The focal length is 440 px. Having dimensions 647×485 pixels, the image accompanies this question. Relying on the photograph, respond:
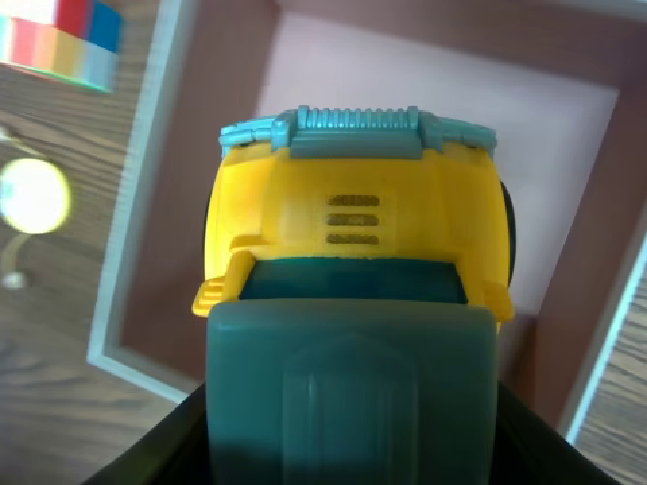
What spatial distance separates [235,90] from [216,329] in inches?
7.90

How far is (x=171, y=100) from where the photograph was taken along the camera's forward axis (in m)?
0.189

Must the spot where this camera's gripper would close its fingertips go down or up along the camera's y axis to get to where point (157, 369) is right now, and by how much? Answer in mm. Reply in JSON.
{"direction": "down", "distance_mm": 20}

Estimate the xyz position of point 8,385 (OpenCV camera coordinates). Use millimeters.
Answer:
(-231, 106, 335)

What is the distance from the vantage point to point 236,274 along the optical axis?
6.8 cm

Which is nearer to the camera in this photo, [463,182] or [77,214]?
[463,182]

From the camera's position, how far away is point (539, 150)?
22.3 centimetres

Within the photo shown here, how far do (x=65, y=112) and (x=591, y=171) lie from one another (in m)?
0.327

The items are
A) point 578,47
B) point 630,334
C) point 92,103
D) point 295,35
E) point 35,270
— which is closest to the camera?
point 578,47

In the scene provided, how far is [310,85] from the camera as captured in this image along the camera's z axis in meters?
0.254

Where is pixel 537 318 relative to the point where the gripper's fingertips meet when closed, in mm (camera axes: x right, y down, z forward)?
(110, 7, 134)

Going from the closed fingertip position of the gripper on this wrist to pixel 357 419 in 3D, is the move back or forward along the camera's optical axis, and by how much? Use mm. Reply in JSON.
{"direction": "back", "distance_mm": 37}

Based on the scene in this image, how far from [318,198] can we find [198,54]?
0.520 feet

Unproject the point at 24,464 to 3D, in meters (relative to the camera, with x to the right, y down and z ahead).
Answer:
(-0.221, 0.165, 0.338)

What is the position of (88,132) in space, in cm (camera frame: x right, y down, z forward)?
(-15.6, -7.3, 29.9)

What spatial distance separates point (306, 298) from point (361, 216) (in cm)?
1.5

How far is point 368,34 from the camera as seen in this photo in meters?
0.242

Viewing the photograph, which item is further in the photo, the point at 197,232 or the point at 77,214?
the point at 77,214

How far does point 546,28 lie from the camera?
180mm

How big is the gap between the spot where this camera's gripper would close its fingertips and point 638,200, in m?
0.130

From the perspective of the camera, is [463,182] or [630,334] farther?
[630,334]

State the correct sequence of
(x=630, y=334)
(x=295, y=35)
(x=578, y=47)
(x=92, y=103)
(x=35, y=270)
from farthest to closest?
1. (x=35, y=270)
2. (x=92, y=103)
3. (x=295, y=35)
4. (x=630, y=334)
5. (x=578, y=47)

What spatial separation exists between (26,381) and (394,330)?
36.5cm

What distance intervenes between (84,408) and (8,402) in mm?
67

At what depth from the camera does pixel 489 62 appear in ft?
0.740

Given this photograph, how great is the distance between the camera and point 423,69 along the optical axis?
0.773ft

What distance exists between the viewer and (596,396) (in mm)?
224
